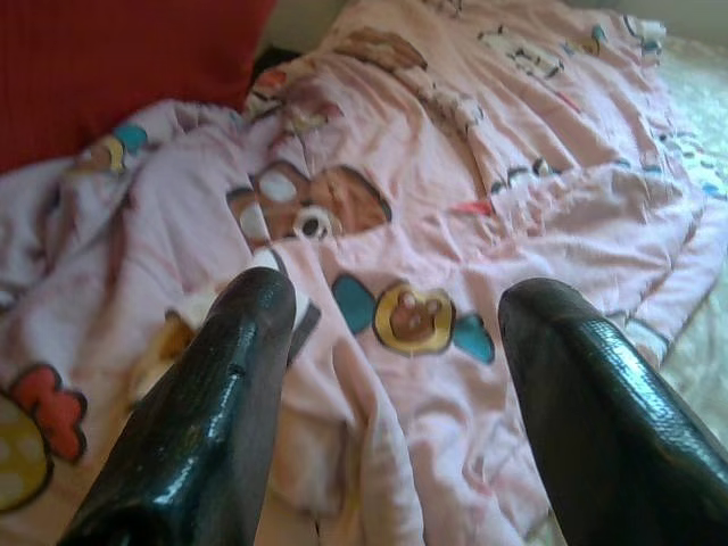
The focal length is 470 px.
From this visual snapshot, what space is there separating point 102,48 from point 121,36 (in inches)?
0.79

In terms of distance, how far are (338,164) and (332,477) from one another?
1.209 ft

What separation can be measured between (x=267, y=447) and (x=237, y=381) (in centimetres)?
2.1

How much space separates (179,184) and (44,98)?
11.2 cm

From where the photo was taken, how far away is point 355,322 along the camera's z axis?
35.9 centimetres

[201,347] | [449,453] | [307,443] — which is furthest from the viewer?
[449,453]

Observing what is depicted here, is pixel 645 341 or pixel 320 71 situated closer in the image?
pixel 645 341

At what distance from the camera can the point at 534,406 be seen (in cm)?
8.8

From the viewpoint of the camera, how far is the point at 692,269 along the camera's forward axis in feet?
1.76

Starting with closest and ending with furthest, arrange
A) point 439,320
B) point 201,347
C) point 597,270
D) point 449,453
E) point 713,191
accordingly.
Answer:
point 201,347 < point 449,453 < point 439,320 < point 597,270 < point 713,191

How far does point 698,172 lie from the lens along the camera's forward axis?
0.71 meters

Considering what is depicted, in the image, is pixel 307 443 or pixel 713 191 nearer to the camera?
pixel 307 443

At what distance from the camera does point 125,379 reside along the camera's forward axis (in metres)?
0.26

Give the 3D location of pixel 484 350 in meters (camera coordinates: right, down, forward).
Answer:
(0.101, 0.065, 0.382)

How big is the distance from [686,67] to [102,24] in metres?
1.26

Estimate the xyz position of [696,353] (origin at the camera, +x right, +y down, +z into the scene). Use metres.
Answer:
(0.347, 0.082, 0.467)

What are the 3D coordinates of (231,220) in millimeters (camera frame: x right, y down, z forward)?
(-117, -48, 407)

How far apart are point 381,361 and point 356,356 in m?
0.07

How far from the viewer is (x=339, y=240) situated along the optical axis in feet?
1.37

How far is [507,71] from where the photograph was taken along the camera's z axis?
817mm

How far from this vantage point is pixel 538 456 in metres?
0.09

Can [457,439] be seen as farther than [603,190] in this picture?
No

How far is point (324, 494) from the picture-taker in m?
0.26
